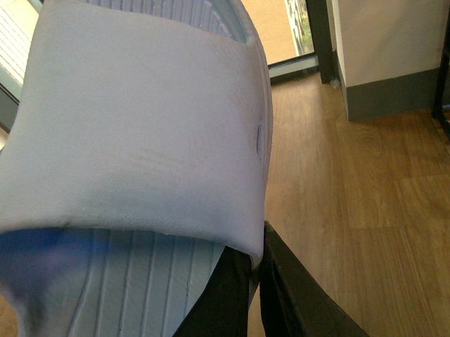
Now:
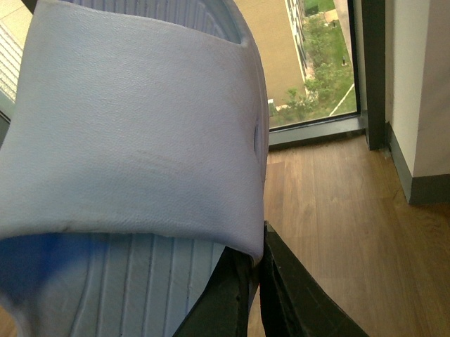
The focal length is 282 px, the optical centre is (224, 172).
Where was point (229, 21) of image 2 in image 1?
moved
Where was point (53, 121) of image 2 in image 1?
moved
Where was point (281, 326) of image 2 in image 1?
on the gripper
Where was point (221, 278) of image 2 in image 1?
on the gripper
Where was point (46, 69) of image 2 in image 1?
moved
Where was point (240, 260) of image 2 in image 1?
on the gripper
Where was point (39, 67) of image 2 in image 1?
moved
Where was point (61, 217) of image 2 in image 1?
moved
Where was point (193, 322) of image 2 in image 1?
on the gripper
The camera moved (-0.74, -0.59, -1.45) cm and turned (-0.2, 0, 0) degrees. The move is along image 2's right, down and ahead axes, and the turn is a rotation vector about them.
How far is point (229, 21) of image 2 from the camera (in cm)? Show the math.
In image 1: it moved, so can't triangulate
Depth ≈ 10.7 cm
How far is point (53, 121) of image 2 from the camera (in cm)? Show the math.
In image 1: it moved, so can't triangulate
Depth ≈ 7.6 cm
